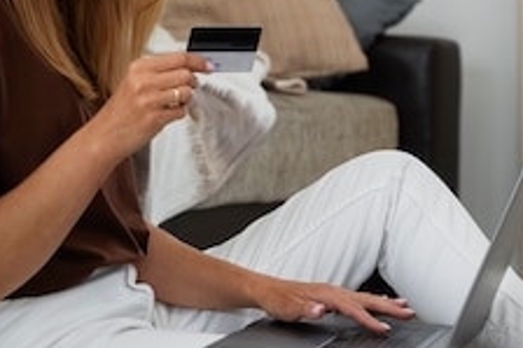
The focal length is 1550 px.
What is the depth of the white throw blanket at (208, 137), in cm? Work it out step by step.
Edge pixels: (160, 26), (160, 225)
Physical size ≈ 30.6 cm
Size in the image = 225 − 26 = 199 px
Distance = focal length × physical size ÷ size in the image = 1550 × 30.6 ÷ 199 = 238.3 cm
